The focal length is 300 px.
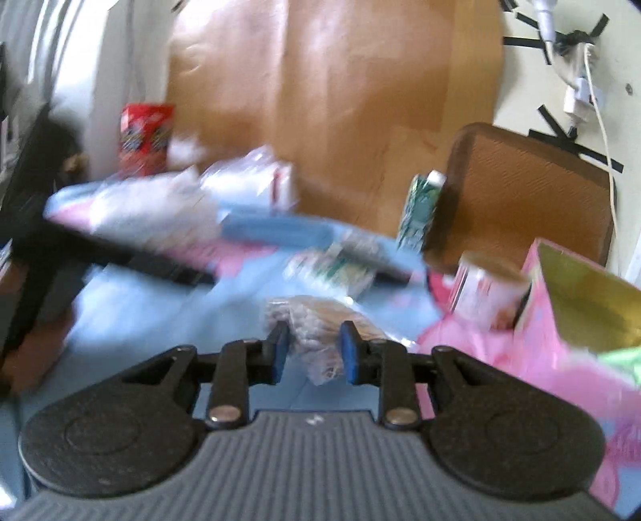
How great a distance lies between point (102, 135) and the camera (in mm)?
619

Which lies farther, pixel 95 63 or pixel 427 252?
pixel 95 63

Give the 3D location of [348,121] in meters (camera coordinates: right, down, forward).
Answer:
(0.061, -0.246, 0.495)

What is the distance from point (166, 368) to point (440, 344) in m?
0.216

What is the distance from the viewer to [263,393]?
0.547 ft

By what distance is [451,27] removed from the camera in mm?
348

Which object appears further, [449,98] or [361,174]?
[361,174]

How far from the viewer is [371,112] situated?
0.473 metres

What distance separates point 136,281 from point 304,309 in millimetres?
197

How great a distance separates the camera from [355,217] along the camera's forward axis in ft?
1.812

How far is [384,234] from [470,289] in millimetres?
290

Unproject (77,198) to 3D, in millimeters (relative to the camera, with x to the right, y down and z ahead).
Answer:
(-462, -117, 440)

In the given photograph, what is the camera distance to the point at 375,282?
1.036ft

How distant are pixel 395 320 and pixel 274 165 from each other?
1.155ft

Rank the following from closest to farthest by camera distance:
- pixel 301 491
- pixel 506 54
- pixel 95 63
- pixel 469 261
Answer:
pixel 301 491 < pixel 469 261 < pixel 506 54 < pixel 95 63

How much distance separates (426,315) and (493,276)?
76 mm

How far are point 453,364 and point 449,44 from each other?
0.513m

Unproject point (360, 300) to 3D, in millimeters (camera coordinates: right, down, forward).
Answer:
(44, 39, 280)

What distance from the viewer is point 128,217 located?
0.879 ft

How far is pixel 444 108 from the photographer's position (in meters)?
0.419

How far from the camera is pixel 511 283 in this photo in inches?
9.51

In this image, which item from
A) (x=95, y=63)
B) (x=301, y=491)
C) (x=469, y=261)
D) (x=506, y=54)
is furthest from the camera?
(x=95, y=63)

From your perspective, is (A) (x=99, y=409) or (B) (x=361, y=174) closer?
(A) (x=99, y=409)
